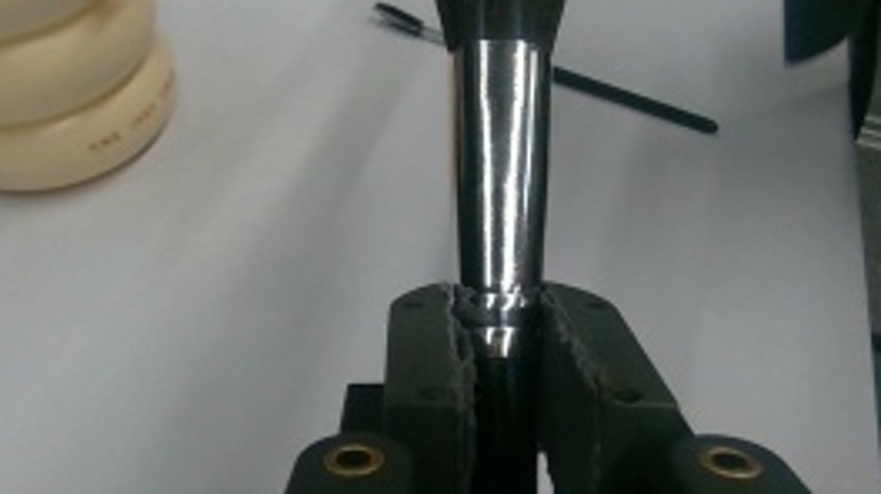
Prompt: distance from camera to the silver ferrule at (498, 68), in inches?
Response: 3.5in

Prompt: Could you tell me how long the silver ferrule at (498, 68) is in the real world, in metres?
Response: 0.038m

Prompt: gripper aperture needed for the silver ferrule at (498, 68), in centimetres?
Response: 1.1cm

